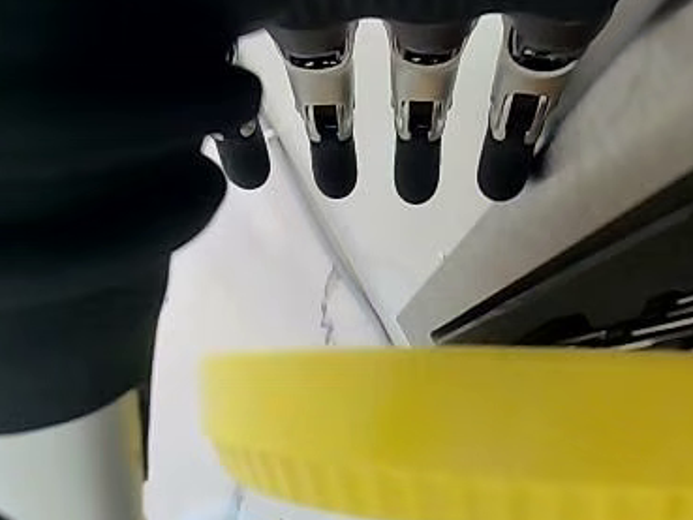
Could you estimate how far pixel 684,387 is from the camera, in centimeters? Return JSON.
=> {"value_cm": 7.2}
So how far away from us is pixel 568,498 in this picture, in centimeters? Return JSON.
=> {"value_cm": 8.0}
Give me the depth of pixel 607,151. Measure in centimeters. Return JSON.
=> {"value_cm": 12.5}
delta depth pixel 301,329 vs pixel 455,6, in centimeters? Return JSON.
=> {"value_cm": 42.0}
